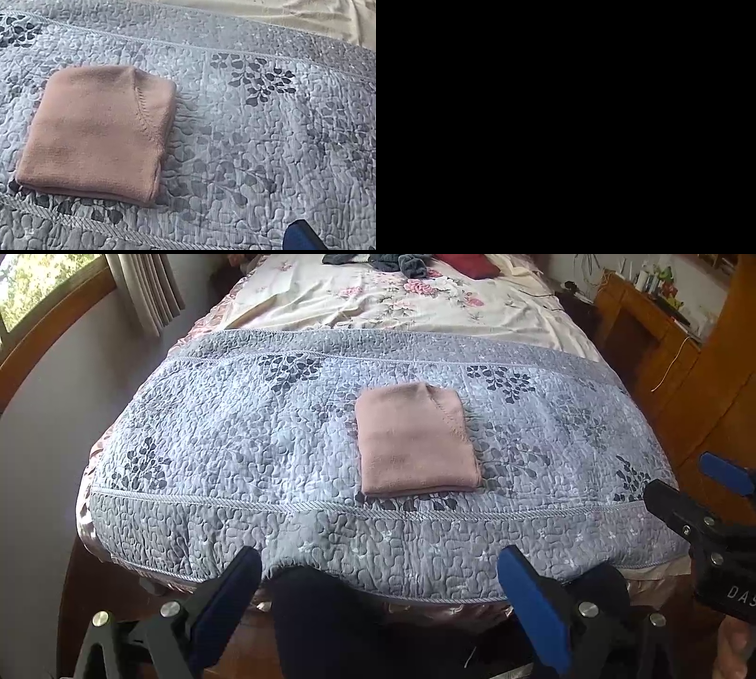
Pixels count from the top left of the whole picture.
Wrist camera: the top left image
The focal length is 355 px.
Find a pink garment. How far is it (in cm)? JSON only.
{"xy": [98, 134], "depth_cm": 55.4}
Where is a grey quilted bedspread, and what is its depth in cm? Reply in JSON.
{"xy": [285, 146], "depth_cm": 60.4}
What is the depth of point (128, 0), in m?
0.927
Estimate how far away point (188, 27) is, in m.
0.880
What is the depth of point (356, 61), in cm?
78.8
